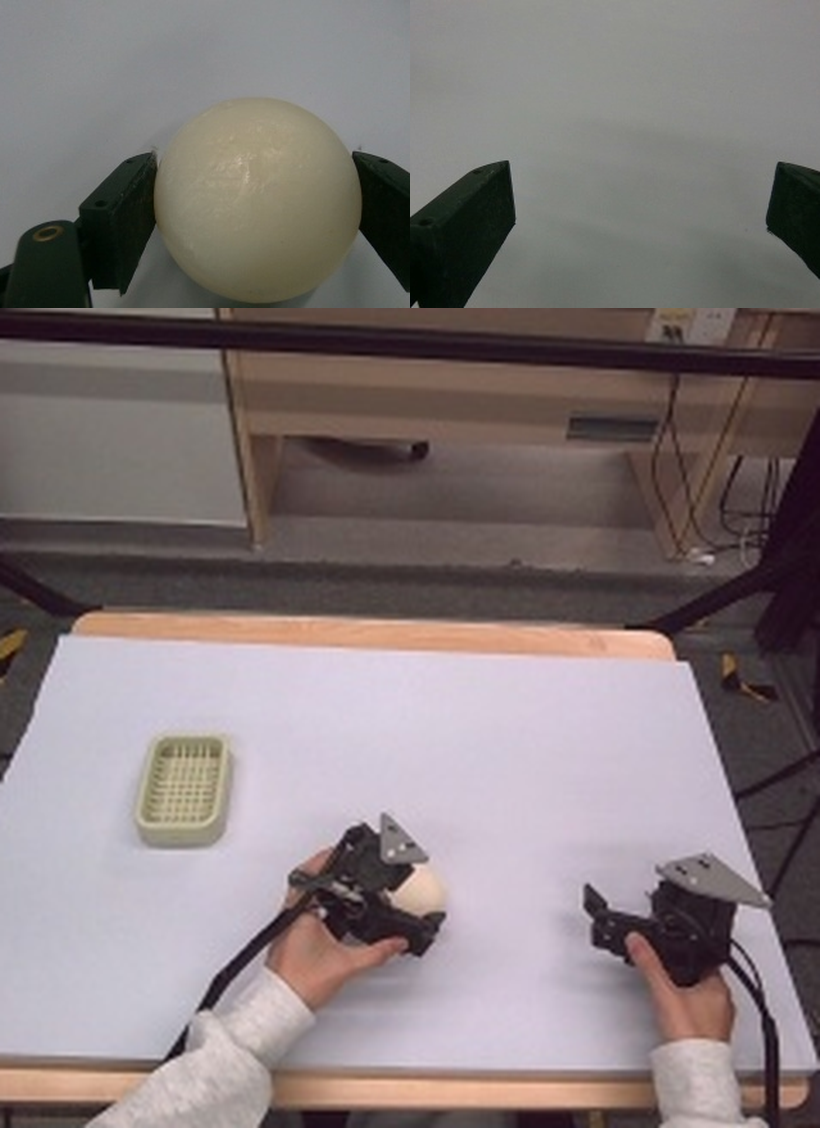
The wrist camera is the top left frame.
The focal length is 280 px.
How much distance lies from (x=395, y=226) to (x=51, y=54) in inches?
6.73

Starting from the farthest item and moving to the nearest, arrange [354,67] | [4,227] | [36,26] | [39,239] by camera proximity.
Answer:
[36,26]
[354,67]
[4,227]
[39,239]

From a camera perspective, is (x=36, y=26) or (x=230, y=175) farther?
(x=36, y=26)

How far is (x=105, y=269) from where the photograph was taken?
0.229ft

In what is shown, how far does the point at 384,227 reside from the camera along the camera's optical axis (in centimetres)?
7.5

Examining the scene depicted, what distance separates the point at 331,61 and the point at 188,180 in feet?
0.363

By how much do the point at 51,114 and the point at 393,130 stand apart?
0.162 m

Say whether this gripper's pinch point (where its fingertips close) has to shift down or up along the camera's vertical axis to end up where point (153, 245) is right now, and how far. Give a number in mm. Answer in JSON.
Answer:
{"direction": "down", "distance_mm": 27}

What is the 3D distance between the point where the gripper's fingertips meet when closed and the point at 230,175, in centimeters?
4.0

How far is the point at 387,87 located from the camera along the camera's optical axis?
133 millimetres

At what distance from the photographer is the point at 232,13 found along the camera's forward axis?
157 millimetres

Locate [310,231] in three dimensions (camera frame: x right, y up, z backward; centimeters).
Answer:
(2.7, -2.0, -6.9)

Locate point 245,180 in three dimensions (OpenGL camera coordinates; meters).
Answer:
(0.011, -0.007, -0.072)

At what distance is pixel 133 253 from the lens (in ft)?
0.251

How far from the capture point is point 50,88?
143 millimetres

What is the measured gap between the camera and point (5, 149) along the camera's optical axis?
131 mm

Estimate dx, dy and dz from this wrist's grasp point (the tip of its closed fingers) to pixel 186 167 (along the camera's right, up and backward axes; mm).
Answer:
(-23, 4, 34)

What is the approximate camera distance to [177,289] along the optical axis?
0.343ft

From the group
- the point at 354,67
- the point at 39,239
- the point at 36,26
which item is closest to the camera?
the point at 39,239

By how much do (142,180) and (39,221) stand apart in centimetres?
6.4

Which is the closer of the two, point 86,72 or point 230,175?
point 230,175

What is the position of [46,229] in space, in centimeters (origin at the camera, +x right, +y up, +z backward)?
(-3.7, -1.8, -6.8)

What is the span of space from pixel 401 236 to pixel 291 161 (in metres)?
0.035

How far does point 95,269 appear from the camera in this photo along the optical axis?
0.070 meters

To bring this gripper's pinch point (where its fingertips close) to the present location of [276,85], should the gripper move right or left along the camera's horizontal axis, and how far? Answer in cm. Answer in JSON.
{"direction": "right", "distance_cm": 1.8}

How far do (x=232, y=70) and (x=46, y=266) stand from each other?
0.382 feet
